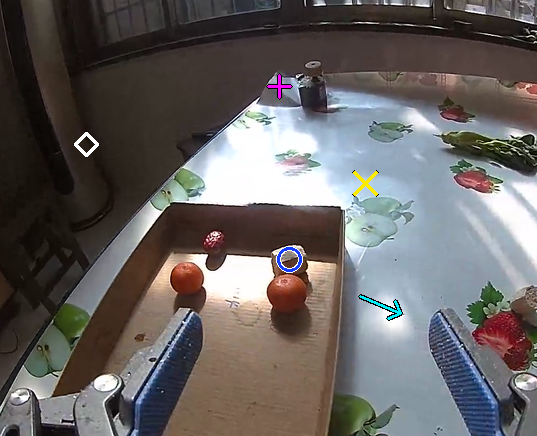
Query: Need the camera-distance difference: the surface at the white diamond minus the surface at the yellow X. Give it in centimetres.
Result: ~133.0cm
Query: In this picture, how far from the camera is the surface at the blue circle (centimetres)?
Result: ~30.2cm
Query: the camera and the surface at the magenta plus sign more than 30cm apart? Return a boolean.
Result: true
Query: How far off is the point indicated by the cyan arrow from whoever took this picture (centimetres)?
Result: ~26.5cm
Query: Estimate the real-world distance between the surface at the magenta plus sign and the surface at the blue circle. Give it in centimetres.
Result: ~53.2cm
